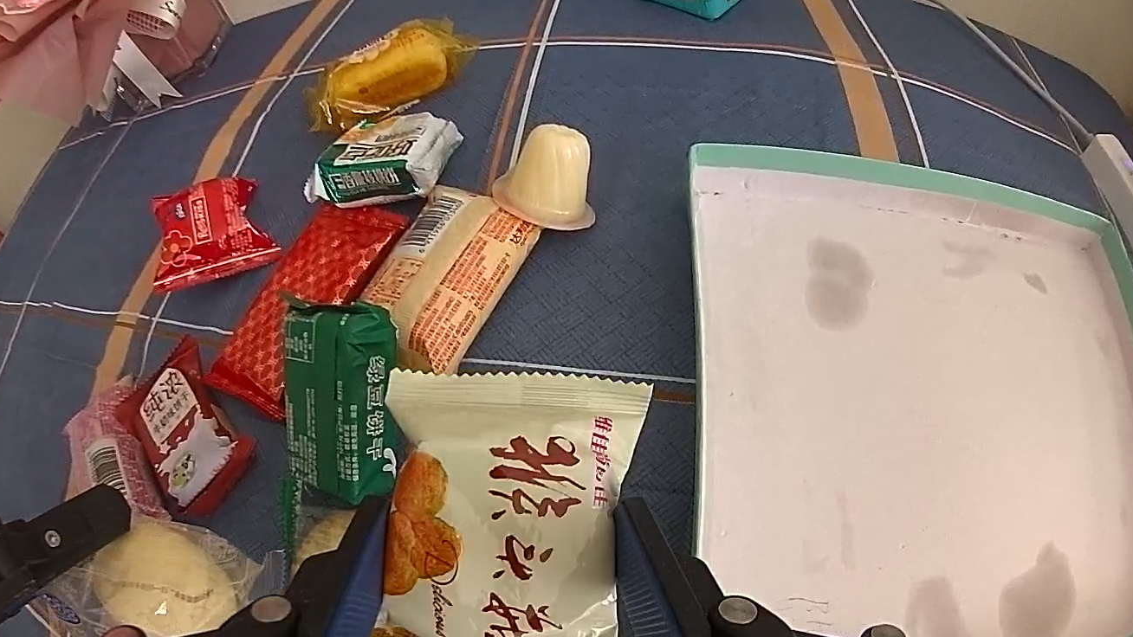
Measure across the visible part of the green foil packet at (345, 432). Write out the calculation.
Physical size ≈ 7.5 cm
Edges: (340, 305), (348, 507)
Size in the image = √((348 − 340)² + (507 − 305)²) = 202 px
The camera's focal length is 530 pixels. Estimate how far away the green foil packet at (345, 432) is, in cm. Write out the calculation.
Distance = focal length × physical size ÷ size in the image = 530 × 7.5 ÷ 202 = 19.7 cm
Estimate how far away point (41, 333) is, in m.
0.317
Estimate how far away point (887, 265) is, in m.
0.195
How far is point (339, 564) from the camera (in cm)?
9.0
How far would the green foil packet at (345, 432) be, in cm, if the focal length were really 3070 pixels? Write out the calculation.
Distance = focal length × physical size ÷ size in the image = 3070 × 7.5 ÷ 202 = 114.0 cm
